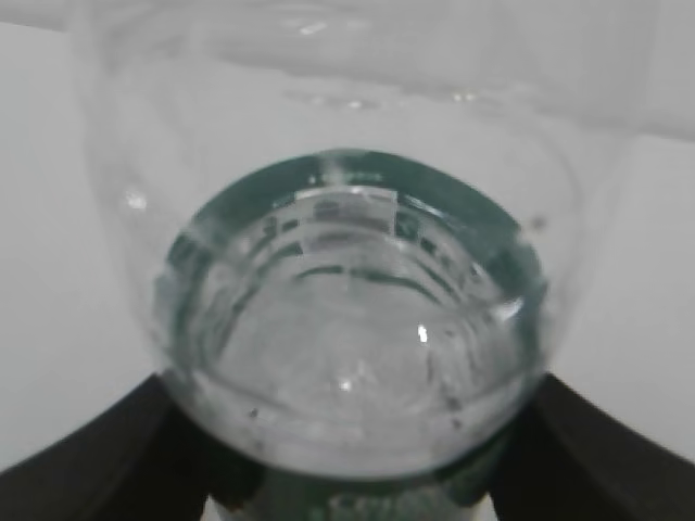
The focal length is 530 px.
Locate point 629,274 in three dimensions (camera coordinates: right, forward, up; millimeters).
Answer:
(129, 248, -15)

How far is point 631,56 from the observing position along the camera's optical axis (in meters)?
0.35

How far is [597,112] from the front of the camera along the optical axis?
1.210 ft

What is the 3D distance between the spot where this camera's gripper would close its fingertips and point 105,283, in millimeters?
131

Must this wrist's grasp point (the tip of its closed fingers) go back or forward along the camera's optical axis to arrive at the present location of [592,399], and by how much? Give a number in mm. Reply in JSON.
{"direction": "forward", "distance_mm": 71}

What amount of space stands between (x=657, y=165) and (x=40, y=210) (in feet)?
1.12

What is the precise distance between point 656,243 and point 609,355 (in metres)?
0.09

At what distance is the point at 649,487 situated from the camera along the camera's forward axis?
0.211 ft

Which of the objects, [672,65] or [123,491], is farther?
[672,65]

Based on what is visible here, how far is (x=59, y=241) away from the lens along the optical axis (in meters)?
0.23

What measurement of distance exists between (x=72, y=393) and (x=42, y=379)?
0.01m

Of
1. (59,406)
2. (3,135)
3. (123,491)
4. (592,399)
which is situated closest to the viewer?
(123,491)

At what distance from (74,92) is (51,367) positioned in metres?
0.21

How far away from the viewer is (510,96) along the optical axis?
1.208 feet

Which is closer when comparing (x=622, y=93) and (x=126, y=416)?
(x=126, y=416)

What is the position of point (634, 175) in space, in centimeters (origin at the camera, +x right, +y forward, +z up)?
(16.9, 31.8, 3.9)

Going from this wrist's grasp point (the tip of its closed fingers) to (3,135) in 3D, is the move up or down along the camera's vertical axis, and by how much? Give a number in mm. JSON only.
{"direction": "up", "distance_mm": 81}

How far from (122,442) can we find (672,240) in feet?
0.91

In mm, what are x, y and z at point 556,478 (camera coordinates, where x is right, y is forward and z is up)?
(30, 79, -35)

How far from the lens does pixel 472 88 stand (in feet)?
1.21

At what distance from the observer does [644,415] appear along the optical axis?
18.9 centimetres

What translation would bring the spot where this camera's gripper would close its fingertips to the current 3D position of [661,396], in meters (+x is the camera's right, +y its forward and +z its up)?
(0.115, 0.074, -0.031)

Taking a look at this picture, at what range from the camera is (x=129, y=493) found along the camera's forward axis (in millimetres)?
68

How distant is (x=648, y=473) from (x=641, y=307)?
18.5cm

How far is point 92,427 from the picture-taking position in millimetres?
79

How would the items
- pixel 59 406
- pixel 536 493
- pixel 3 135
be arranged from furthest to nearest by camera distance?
pixel 3 135, pixel 59 406, pixel 536 493

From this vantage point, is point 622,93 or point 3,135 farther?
point 622,93
